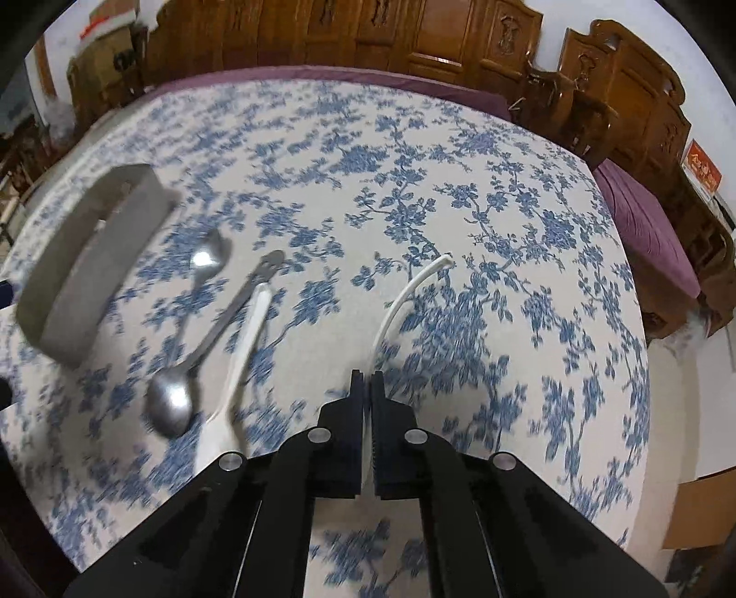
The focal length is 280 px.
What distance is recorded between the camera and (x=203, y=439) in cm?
13.5

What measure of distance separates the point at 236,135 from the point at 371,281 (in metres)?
0.305

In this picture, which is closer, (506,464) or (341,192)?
(506,464)

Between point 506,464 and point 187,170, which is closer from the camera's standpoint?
point 506,464

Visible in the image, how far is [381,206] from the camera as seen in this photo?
0.792ft

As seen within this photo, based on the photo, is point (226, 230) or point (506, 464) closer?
point (506, 464)

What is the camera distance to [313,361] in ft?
0.567

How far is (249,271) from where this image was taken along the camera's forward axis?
20.1 centimetres

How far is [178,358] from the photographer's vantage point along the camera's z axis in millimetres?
166

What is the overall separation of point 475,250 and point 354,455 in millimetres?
200

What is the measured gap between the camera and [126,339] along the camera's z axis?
167mm

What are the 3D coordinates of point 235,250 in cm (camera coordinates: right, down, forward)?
(-10.7, -4.9, 21.1)

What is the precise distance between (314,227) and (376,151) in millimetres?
141

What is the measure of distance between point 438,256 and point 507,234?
86 mm

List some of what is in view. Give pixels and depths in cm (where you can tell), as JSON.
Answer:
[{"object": "white soup spoon", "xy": [399, 300], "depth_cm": 19.0}, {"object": "cardboard box", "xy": [695, 510]}]

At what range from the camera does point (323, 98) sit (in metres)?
0.372

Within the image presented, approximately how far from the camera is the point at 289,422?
154 millimetres

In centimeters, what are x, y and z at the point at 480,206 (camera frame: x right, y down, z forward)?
(11.4, -10.4, 25.4)
